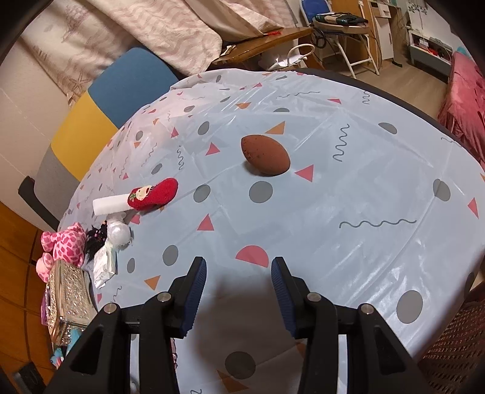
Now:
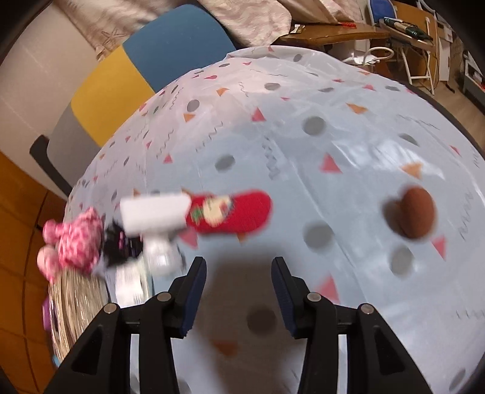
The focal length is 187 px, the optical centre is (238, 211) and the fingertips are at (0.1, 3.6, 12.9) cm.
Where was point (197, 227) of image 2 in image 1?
[133, 203]
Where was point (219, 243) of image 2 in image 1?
[150, 215]
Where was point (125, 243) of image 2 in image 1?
[98, 233]
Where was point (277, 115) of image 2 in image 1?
[185, 128]
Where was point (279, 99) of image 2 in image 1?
[187, 117]
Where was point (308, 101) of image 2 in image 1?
[206, 112]
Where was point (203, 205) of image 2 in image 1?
[137, 191]
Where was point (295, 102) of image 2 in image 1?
[196, 116]
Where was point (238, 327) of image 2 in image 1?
[158, 265]
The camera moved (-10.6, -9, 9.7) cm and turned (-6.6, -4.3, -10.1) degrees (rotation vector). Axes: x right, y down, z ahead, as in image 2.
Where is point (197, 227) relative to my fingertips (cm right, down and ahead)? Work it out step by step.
Same point in image 1: (133, 203)
Lens distortion: too large to triangulate
Depth by eye ≈ 19.1 cm
Right of the camera = (x − centre x) × depth ÷ focal length = (197 − 238) × 19.1 ÷ 187 = -4.2 cm
Down from the camera = (y − centre y) × depth ÷ focal length = (227 − 211) × 19.1 ÷ 187 = 1.6 cm
From the fingertips = (right, down, depth) − fingertips = (-4.2, 1.6, 19.1) − (0.1, 3.6, 12.9) = (-4.3, -2.0, 6.2) cm
If I closed now, would that point be between the fingertips? no
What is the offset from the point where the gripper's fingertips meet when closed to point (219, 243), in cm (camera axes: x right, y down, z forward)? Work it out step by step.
Same point in image 1: (150, 215)
Lens distortion: small
With the camera's turn undone = (150, 215) rotated by (6.6, 4.3, 10.1) degrees = (168, 180)
Disparity in y = 180 − 243 = -63 px
Pixels from centre = 180 − 211 = -31 px
Depth = (focal length × move down − pixels from centre × move ahead) ÷ disparity = (187 × (-9) − (-31) × 9.7) ÷ (-63) = (-1683 − (-300.7)) ÷ (-63) = -1382.3 ÷ (-63) = 21.9 cm
Right of the camera = (x − centre x) × depth ÷ focal length = (219 − 238) × 21.9 ÷ 187 = -2.2 cm
Down from the camera = (y − centre y) × depth ÷ focal length = (243 − 211) × 21.9 ÷ 187 = 3.7 cm
From the fingertips = (right, down, depth) − fingertips = (-2.2, 3.7, 21.9) − (0.1, 3.6, 12.9) = (-2.3, 0.1, 9.0) cm
If I closed now, would that point be between the fingertips? no
